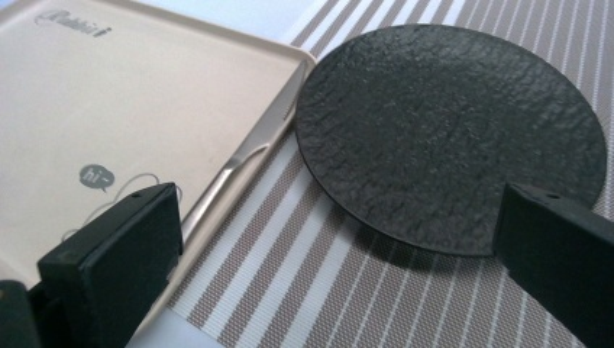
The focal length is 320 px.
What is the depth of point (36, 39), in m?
0.332
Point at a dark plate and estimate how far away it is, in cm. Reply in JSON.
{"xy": [440, 115], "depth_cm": 24.2}
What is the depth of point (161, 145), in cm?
25.3
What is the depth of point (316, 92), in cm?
24.8
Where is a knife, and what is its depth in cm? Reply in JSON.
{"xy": [257, 142], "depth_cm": 24.5}
